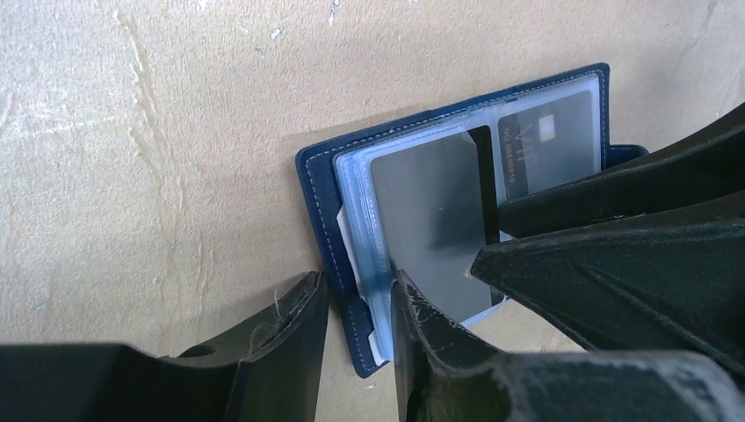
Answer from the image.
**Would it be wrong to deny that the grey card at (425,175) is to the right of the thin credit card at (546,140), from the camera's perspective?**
no

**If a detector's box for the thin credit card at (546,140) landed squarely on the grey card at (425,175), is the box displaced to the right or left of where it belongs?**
left

